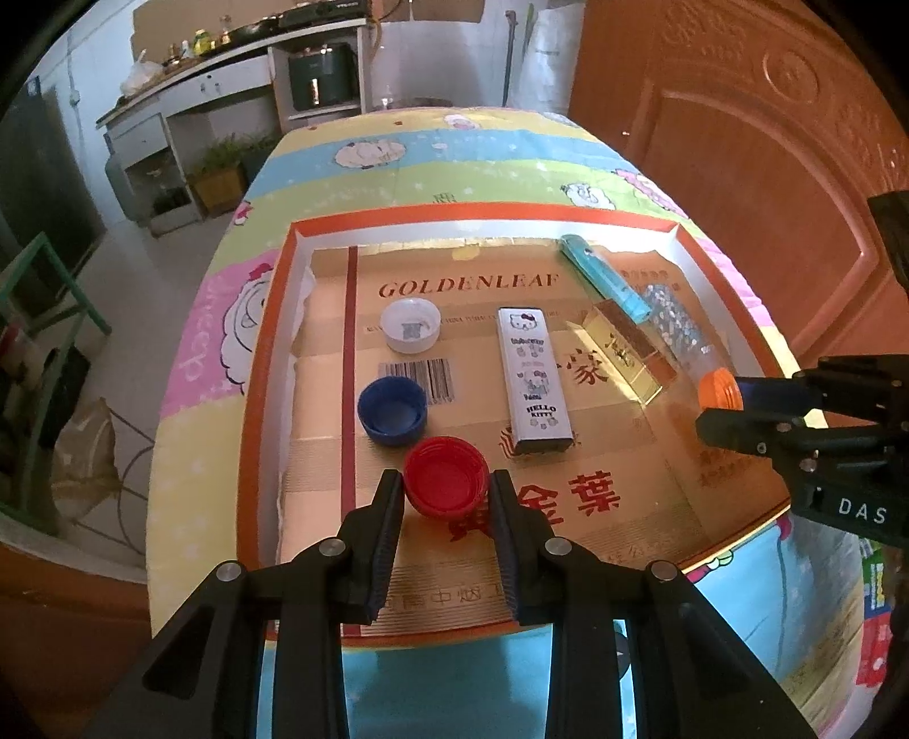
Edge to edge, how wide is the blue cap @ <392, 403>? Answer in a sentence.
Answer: To fit around the blue cap @ <392, 403>, the fingers should spread 31 millimetres.
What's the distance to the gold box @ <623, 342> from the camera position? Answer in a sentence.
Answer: The image puts the gold box @ <623, 342> at a depth of 170 millimetres.
